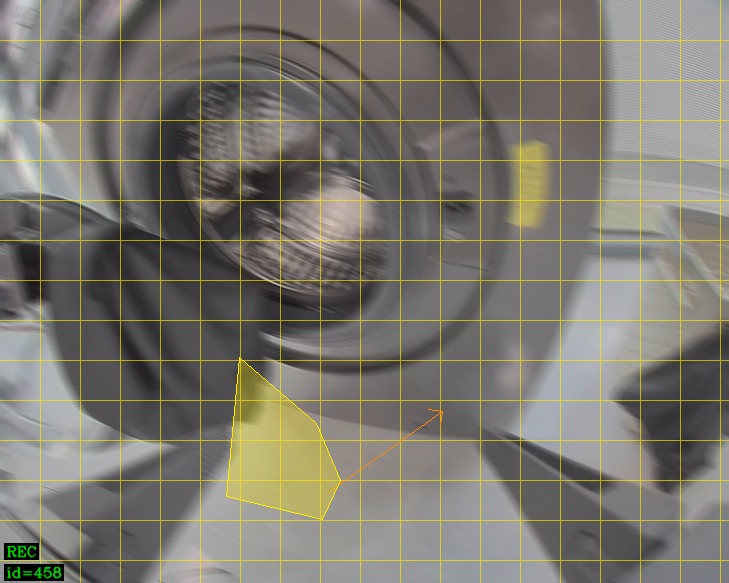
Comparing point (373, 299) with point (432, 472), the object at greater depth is point (432, 472).
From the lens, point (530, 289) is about 193 millimeters away.
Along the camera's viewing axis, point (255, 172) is 523 millimeters out.
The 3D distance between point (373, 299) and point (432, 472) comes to 393 millimeters.
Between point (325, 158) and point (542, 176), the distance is 410 millimeters.
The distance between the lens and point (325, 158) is 458 millimeters.
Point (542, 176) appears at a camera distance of 135 millimeters.
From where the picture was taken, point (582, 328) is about 553 millimeters away.
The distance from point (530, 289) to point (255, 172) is 561 millimeters.
